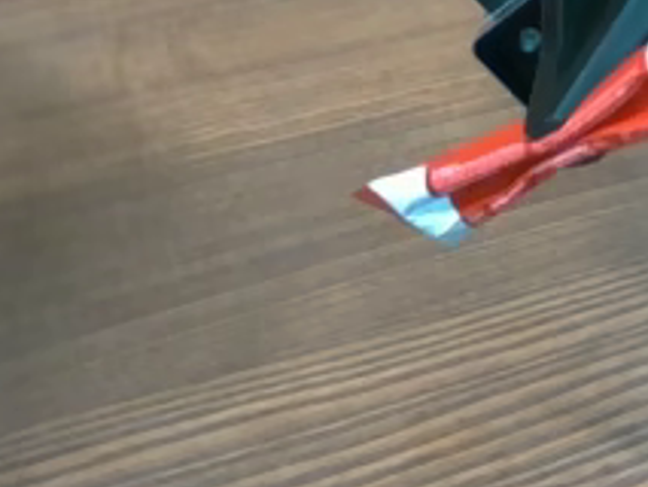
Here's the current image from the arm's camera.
Prompt: How far apart, point to point, are pixel (x=7, y=77) and pixel (x=302, y=86)? I need it in cm. Round it.
Response: About 15 cm

Prompt: Please verify whether the lens is less than 27 cm from pixel (x=378, y=44). Return a boolean.
Response: False

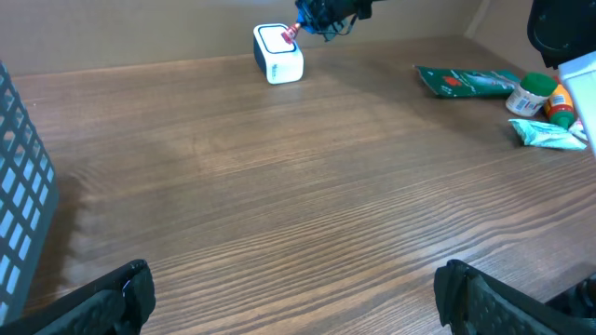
Prompt: How far apart, point to point, are pixel (x=97, y=144) and pixel (x=134, y=251)? I need it in cm. Round it.
Response: About 22 cm

Prompt: Please verify whether the lens is less than 20 cm from pixel (x=545, y=245). Return a boolean.
Response: False

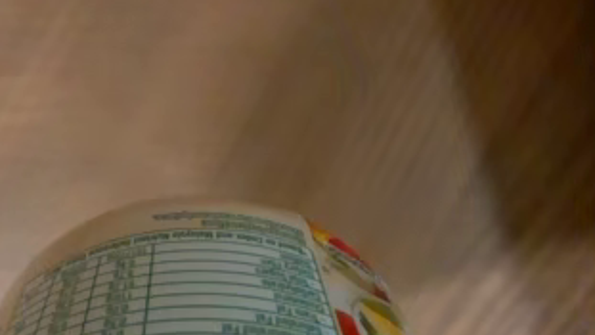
Prompt: How far apart, point to point, are pixel (x=148, y=217) and pixel (x=366, y=207)? I need it in cm. Round it.
Response: About 8 cm

Prompt: Please verify whether the lens is less than 20 cm from pixel (x=542, y=4). Return a boolean.
Response: True

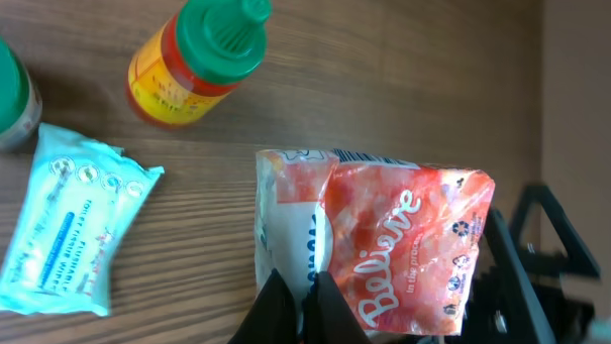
Prompt: How far apart, point to point, are pixel (x=75, y=333) and pixel (x=194, y=140)? I need it in cm. Round it.
Response: About 17 cm

Prompt: Please verify whether the lens is less than 40 cm from pixel (x=174, y=64). Return a boolean.
Response: True

